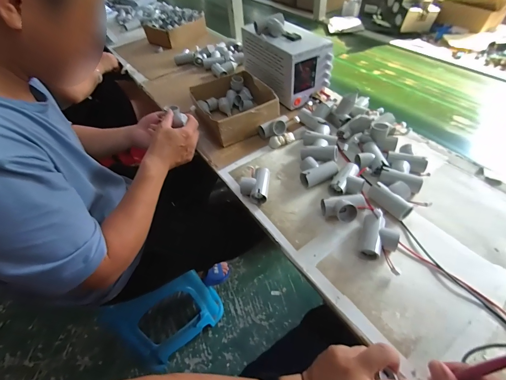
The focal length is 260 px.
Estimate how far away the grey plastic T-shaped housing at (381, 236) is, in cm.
43.5
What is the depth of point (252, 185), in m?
0.526
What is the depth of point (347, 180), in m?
0.507
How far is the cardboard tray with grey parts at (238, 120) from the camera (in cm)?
70.5
